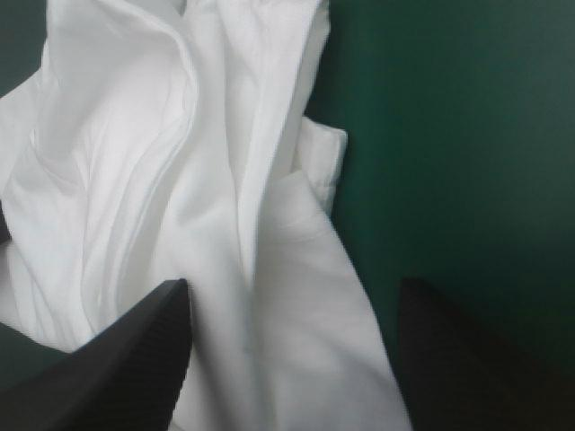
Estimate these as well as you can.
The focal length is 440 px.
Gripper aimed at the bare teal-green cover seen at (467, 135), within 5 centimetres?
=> no
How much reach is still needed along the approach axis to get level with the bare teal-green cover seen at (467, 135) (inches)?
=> about 0.5 inches
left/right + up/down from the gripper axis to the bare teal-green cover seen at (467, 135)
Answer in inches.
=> 1.8 inches to the right and 1.8 inches up
